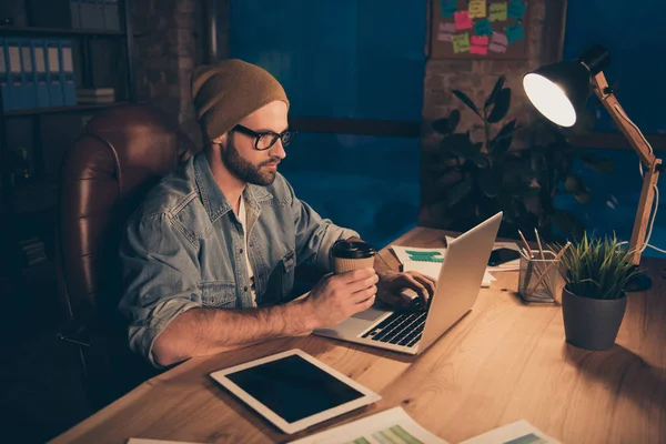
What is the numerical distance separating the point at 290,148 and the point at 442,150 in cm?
113

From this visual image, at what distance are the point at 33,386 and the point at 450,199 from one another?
1999 mm

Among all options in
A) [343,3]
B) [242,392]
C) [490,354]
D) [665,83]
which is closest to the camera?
[242,392]

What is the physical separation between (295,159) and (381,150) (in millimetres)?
574

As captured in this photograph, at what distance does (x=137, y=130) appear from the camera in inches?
63.1

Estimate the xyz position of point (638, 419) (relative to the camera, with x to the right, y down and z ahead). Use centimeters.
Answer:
(51, 33, 108)

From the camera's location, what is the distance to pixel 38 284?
11.5 feet

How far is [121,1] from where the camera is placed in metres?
3.70

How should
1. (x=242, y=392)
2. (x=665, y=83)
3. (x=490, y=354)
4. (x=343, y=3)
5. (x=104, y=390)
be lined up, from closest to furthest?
(x=242, y=392) → (x=490, y=354) → (x=104, y=390) → (x=665, y=83) → (x=343, y=3)

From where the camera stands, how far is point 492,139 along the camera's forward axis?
319 centimetres

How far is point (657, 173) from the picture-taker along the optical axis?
5.28 feet

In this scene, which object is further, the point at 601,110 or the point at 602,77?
the point at 601,110

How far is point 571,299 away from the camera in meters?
1.35

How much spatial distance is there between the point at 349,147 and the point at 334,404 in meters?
2.82

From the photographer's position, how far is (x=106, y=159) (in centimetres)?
153

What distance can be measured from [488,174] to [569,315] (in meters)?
1.61

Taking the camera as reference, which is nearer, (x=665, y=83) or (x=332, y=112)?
(x=665, y=83)

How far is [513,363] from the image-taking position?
1273mm

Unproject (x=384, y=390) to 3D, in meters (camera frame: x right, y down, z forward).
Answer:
(0.09, 0.30, 1.15)

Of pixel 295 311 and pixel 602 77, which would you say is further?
pixel 602 77

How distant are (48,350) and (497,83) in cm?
247

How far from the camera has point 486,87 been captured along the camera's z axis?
10.6 ft

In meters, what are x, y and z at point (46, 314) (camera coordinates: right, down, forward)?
(-1.53, 0.50, 3.44)
